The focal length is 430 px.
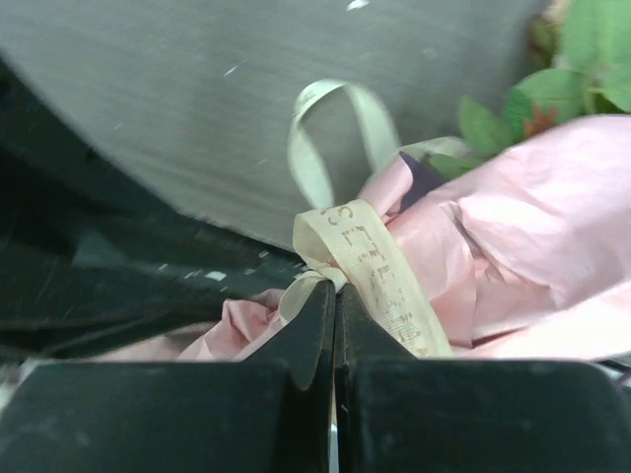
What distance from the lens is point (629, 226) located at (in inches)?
6.01

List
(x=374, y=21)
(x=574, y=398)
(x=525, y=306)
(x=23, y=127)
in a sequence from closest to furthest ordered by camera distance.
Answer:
1. (x=574, y=398)
2. (x=23, y=127)
3. (x=525, y=306)
4. (x=374, y=21)

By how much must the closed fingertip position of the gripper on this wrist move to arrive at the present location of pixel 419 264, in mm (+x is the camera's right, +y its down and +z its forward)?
(32, -9, 8)

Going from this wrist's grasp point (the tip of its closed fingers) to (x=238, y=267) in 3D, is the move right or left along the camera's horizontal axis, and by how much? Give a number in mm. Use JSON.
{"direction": "left", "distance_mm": 40}

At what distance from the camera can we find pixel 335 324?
0.105 m

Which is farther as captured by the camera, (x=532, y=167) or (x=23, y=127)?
(x=532, y=167)

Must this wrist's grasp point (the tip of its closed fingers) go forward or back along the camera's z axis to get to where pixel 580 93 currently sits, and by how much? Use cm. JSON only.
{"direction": "forward", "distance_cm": 5.1}

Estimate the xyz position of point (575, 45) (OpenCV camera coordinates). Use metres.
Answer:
(0.133, -0.098, 0.209)

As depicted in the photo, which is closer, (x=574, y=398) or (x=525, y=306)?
(x=574, y=398)

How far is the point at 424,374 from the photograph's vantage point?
1.30 inches

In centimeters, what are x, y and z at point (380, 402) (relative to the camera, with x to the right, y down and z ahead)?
(0.5, 1.3, 3.2)

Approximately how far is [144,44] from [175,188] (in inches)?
4.32

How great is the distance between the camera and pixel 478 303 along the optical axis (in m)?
0.157

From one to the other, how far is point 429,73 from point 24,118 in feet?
0.892

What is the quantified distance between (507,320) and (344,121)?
21.5 cm

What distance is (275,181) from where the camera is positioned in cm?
33.6

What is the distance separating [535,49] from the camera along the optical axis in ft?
0.990

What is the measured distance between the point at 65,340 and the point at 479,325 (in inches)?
5.90

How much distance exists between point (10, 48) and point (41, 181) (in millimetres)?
290

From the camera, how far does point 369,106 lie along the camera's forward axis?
32.2 centimetres

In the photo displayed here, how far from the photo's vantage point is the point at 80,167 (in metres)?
0.134

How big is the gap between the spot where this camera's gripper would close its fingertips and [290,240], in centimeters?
19.5

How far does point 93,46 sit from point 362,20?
0.670 feet

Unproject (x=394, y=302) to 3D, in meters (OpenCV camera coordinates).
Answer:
(0.026, 0.022, 0.138)

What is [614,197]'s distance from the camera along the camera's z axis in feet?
0.512

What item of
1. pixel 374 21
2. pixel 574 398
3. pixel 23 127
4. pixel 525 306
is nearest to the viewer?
pixel 574 398

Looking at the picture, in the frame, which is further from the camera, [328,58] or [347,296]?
[328,58]
